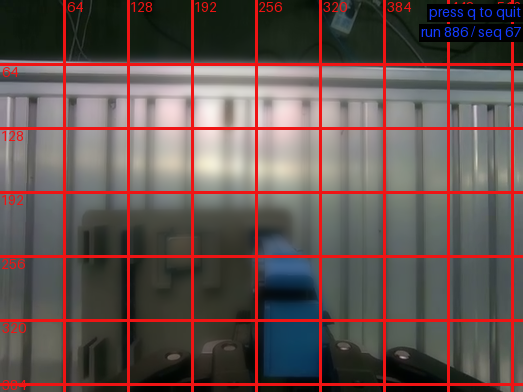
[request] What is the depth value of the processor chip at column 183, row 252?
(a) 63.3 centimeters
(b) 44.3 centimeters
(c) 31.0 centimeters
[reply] (c)
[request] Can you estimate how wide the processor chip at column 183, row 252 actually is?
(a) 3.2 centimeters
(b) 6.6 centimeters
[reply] (a)
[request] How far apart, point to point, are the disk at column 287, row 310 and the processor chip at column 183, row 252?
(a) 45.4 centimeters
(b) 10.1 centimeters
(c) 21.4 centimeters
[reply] (c)
